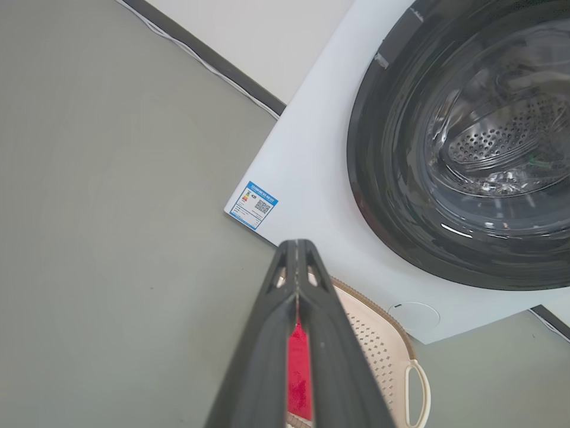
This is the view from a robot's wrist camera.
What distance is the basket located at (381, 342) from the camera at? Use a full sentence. The basket located at (381, 342) is at a depth of 54.7 centimeters.
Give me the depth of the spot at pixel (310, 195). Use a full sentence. The depth of the spot at pixel (310, 195) is 53.0 centimeters.
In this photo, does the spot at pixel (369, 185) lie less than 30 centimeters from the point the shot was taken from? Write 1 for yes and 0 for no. 0
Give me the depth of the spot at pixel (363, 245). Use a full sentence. The spot at pixel (363, 245) appears at a camera distance of 56.0 centimeters.
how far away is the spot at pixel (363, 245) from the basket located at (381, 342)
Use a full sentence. In the real scene, the basket located at (381, 342) and the spot at pixel (363, 245) are separated by 18.6 centimeters, point to point.
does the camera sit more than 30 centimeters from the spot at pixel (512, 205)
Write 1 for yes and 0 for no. 1
